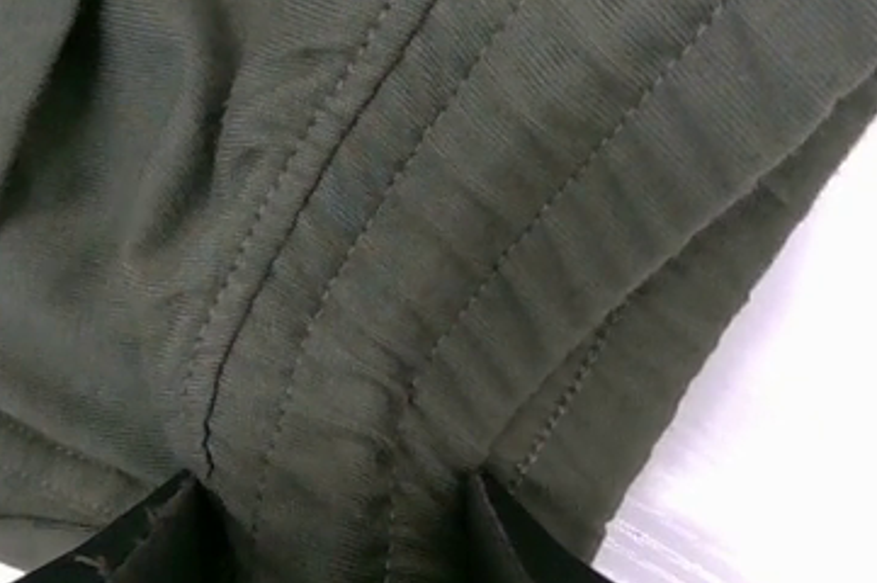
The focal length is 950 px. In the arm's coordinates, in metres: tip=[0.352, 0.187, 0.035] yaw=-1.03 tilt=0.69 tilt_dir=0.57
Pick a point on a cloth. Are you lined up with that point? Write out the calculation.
Cloth: pixel (329, 156)
Going straight down, the gripper lands at: (331, 491)
Gap right in the image ≈ 0.001 m
Gap up in the image ≈ 0.050 m
Image right, in the arm's axes = (cos(yaw), sin(yaw)) = (cos(-1.03), sin(-1.03)) = (0.515, -0.857)
Image up, in the arm's axes = (-sin(yaw), cos(yaw)) = (0.857, 0.515)
Move = gap right × image right + gap up × image up = 0.001 × (0.515, -0.857) + 0.050 × (0.857, 0.515) = (0.043, 0.025) m
Goal = tip + move = (0.352, 0.187) + (0.043, 0.025) = (0.395, 0.212) m
Length of the move = √(0.043² + 0.025²) = 0.050 m
Lined up (within 0.02 m)? 0.050 ≥ 0.02, so no
